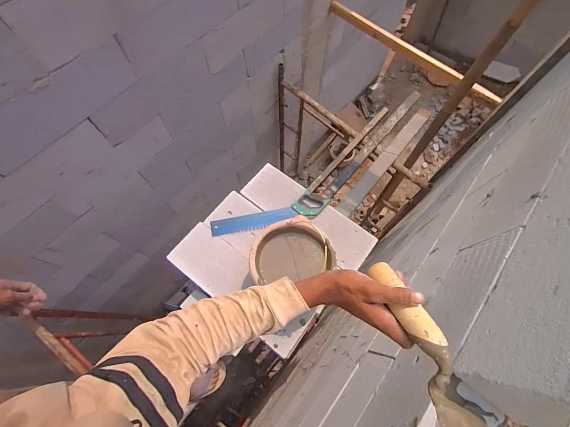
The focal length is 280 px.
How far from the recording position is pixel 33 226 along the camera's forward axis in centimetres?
125.9

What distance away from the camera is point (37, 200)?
4.014 feet

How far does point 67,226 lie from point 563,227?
1.783 meters

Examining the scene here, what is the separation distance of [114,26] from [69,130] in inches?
17.63

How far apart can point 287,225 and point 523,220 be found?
0.662m

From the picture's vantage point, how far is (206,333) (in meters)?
0.396

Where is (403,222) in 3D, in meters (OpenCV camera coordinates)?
(0.869, 0.067, 2.084)

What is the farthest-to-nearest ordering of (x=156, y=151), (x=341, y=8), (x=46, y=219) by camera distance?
(x=341, y=8), (x=156, y=151), (x=46, y=219)

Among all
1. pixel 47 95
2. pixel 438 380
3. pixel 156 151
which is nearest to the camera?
pixel 438 380

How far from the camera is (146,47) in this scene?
3.963 ft

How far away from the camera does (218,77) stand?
1.627 meters

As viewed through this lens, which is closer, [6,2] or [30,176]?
[6,2]

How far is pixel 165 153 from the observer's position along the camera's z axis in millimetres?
1684

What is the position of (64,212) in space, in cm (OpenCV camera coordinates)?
(-105.5, -0.3, 135.8)

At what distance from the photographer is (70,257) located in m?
1.486

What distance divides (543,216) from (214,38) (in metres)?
1.537

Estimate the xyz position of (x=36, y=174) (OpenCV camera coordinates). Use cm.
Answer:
(-101.6, -16.1, 115.8)

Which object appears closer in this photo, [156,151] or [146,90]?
[146,90]

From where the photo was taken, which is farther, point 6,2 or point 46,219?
point 46,219

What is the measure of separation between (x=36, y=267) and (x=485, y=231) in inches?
70.32

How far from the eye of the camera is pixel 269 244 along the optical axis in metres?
1.073

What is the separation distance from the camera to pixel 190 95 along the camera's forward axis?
5.058ft

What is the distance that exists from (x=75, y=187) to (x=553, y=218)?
5.488 feet
